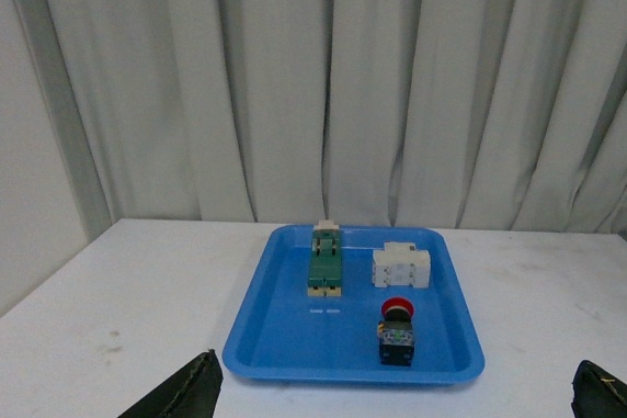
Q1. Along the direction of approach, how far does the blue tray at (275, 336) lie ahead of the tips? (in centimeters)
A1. 32.1 centimeters from the fingertips.

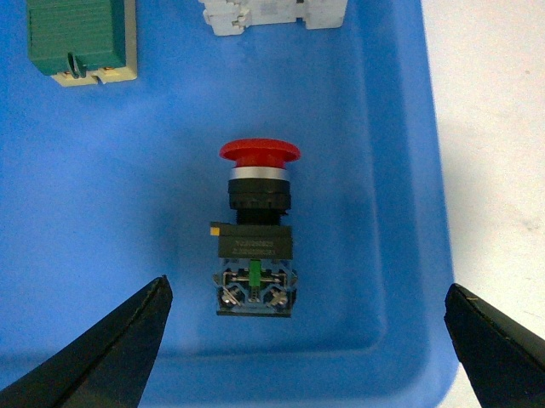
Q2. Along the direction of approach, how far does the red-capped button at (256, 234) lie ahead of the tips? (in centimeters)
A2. 4.4 centimeters from the fingertips.

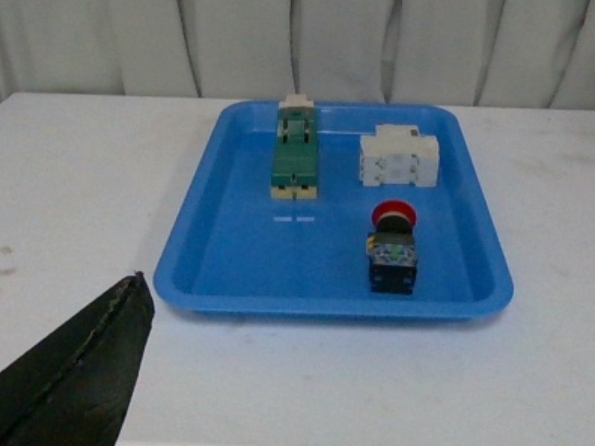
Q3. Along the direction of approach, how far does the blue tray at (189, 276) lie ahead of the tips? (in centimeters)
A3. 28.0 centimeters from the fingertips.

